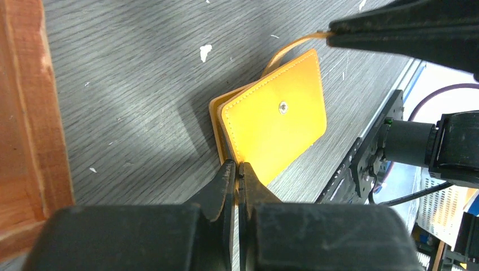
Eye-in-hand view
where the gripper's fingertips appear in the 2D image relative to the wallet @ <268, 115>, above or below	below
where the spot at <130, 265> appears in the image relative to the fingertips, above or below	below
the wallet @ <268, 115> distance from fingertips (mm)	38
